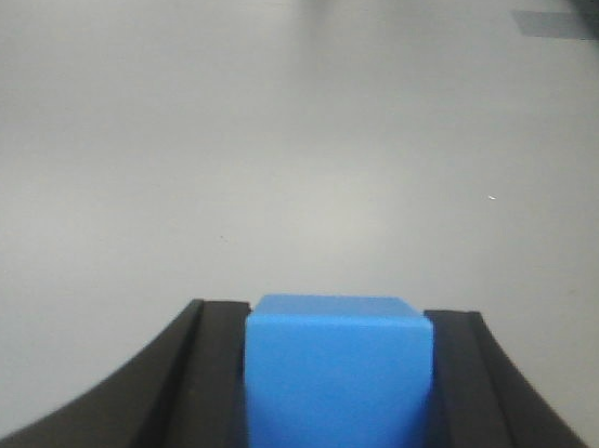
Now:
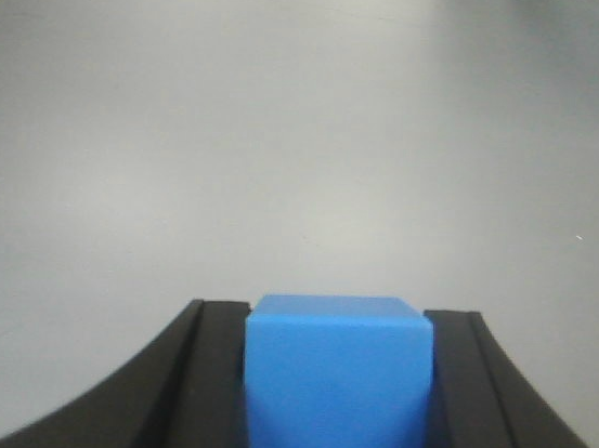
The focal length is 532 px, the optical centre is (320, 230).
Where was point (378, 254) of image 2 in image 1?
[311, 238]
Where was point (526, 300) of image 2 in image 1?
[456, 259]
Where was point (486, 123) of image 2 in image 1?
[398, 97]
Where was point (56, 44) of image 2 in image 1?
out of view
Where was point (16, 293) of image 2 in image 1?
out of view
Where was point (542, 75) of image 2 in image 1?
[444, 43]
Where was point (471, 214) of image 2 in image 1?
[395, 186]
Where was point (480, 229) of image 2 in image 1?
[405, 199]
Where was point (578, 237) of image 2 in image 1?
[496, 193]
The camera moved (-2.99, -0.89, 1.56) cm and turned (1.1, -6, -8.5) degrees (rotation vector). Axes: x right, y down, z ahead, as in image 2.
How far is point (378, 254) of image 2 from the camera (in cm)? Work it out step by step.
In image 1: (311, 238)
Lens distortion: small
Without the rotation = (311, 238) rotated by (-1.1, 6, 8.5) degrees = (365, 251)
Disparity in x = 365 - 378 = -13 px
Pixels from centre = 365 - 320 = 45 px
Depth = (focal length * move right - pixels from centre * move ahead) / disparity = (532 * (-2.99) - 45 * 1.56) / (-13) = (-1590.68 - 70.2) / (-13) = -1660.88 / (-13) = 127.8 cm
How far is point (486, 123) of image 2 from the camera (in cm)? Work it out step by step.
In image 1: (398, 97)
Lens distortion: small
Without the rotation = (398, 97) rotated by (-1.1, 6, 8.5) degrees = (474, 122)
Disparity in x = 474 - 486 = -12 px
Pixels from centre = 474 - 320 = 154 px
Depth = (focal length * move right - pixels from centre * move ahead) / disparity = (532 * (-2.99) - 154 * 1.56) / (-12) = (-1590.68 - 240.24) / (-12) = -1830.92 / (-12) = 152.6 cm
